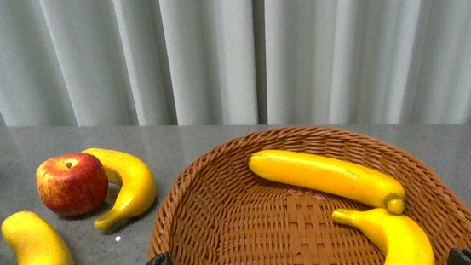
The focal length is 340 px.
Would nudging the streaked apple a little to the left in the camera's view make the gap between the streaked apple and the gripper smaller or larger? Answer: larger
From the camera's point of view, which way should the gripper move to reach the streaked apple, right or left? Answer: left
